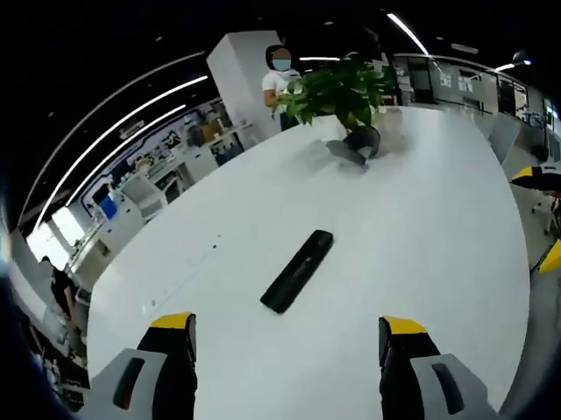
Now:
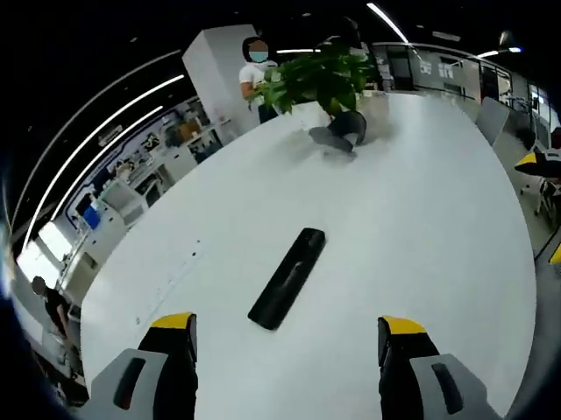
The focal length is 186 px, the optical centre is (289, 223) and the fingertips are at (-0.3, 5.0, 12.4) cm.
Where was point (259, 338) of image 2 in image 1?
[268, 321]
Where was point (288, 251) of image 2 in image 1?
[300, 248]
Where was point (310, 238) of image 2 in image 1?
[320, 239]
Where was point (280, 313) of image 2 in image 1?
[288, 300]
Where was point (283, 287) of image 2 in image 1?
[293, 277]
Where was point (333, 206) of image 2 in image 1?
[343, 212]
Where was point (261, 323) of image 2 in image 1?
[272, 306]
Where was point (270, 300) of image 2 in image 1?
[281, 288]
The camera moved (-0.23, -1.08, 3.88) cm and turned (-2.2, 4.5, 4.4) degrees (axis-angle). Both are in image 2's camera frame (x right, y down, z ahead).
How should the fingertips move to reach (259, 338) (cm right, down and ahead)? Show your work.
Match in image 1: (268, 321)
Lens distortion: too large to triangulate
Estimated depth: about 19.4 cm
Right of the camera: about -3.7 cm
Down from the camera: about 14.0 cm
Offset = (right, down, depth) - fingertips = (-3.7, 14.0, 19.4) - (-0.3, 5.0, 12.4) = (-3.4, 9.0, 7.0) cm
Between the fingers? no
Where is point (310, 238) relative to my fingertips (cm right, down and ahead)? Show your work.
Match in image 1: (320, 239)
Lens distortion: small
Without the rotation = (320, 239) rotated by (2.2, -4.5, -4.4) degrees = (306, 230)
Parallax in y = 230 - 238 = -8 px, too small to triangulate
Estimated depth: about 26.4 cm
Right of the camera = (x - centre x) * depth / focal length = (310 - 289) * 26.4 / 186 = 3.0 cm
Down from the camera = (y - centre y) * depth / focal length = (238 - 223) * 26.4 / 186 = 2.1 cm
Offset = (right, down, depth) - fingertips = (3.0, 2.1, 26.4) - (-0.3, 5.0, 12.4) = (3.3, -2.9, 14.0) cm
Between the fingers? no
